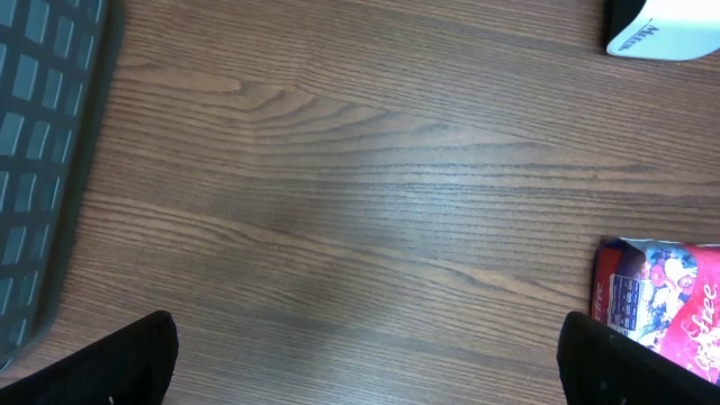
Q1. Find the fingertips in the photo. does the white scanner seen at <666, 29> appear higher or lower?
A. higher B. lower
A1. A. higher

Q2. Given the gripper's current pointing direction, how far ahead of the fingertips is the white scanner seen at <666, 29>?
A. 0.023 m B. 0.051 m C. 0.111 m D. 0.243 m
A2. D. 0.243 m

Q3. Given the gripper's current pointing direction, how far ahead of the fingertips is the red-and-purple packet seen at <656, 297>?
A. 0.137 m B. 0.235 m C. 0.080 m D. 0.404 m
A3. A. 0.137 m

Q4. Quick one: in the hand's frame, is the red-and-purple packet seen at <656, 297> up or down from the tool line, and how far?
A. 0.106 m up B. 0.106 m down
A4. B. 0.106 m down

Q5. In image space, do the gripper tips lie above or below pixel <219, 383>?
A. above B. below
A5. A. above

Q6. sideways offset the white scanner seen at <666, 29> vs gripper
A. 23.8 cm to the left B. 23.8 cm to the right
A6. B. 23.8 cm to the right

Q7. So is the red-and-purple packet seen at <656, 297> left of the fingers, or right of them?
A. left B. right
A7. B. right

